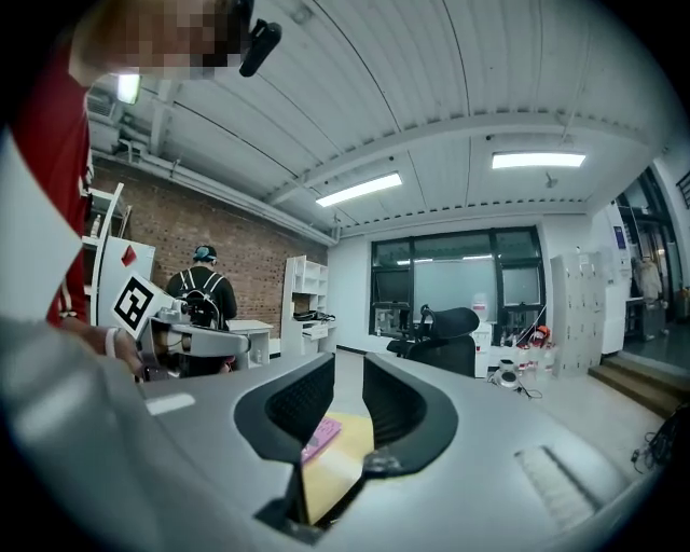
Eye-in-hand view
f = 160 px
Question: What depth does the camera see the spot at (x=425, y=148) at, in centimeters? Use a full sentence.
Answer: The camera sees the spot at (x=425, y=148) at a depth of 148.0 cm.

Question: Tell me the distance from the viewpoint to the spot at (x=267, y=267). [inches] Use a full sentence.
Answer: In camera coordinates, the spot at (x=267, y=267) has a depth of 107.8 in.

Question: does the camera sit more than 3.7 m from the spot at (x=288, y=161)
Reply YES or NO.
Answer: NO

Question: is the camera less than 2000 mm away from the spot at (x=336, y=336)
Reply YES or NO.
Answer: NO

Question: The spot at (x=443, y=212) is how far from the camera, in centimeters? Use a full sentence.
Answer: From the viewpoint of this photo, the spot at (x=443, y=212) is 272.7 cm away.

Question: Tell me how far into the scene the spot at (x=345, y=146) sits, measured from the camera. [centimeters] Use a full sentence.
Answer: The spot at (x=345, y=146) appears at a camera distance of 158.2 cm.

